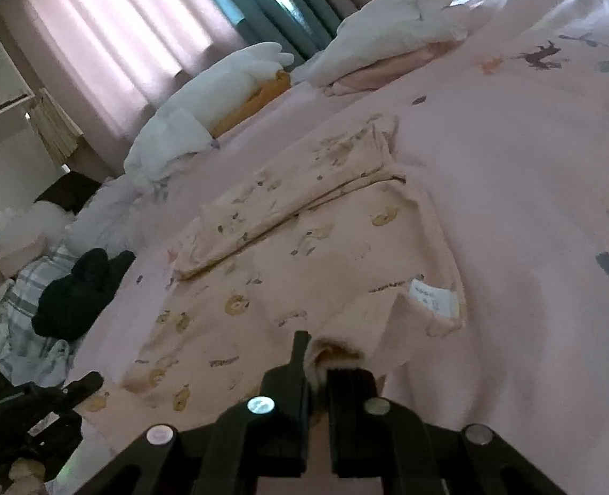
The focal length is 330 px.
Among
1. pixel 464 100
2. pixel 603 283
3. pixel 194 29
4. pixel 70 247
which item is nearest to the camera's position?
pixel 603 283

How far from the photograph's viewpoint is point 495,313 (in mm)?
131

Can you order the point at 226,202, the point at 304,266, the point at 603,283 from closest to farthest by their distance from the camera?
the point at 603,283, the point at 304,266, the point at 226,202

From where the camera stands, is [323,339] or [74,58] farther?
[74,58]

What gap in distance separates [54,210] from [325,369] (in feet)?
4.97

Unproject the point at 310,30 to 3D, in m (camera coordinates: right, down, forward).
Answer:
(0.012, -0.868, 1.110)

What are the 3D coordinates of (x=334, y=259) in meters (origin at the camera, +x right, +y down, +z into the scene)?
(0.021, 0.009, 0.236)

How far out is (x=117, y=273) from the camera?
737mm

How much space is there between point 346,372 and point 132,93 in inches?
66.67

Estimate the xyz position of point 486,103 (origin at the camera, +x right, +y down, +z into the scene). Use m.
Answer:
(0.186, -0.152, 0.280)

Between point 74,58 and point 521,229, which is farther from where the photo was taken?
point 74,58

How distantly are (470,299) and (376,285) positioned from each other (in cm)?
5.8

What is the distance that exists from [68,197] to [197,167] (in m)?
0.97

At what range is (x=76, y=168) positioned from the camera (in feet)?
4.88

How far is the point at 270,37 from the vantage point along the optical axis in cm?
114.0

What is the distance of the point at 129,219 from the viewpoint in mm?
858

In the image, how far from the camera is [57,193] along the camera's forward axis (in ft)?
4.02

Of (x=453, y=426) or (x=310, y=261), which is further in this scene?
(x=310, y=261)

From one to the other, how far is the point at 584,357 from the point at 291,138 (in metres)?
0.55

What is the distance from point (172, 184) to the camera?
2.545ft

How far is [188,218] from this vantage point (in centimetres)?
69.7

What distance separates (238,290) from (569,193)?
0.26m

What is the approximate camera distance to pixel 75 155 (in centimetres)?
144.8
